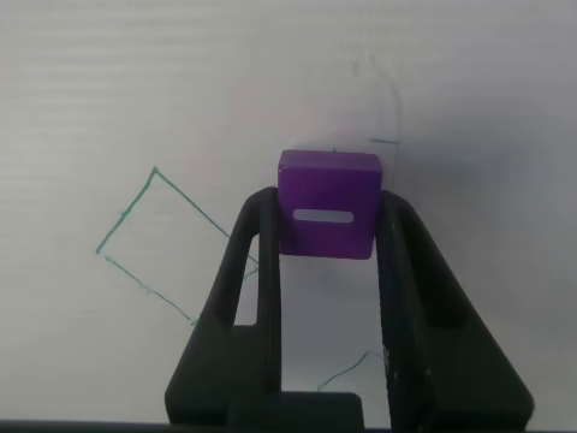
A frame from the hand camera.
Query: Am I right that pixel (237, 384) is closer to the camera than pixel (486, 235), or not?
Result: yep
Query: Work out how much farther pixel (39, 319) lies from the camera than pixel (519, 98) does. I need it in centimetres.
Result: 5.7 cm
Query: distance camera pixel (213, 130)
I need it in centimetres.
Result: 12.5 cm
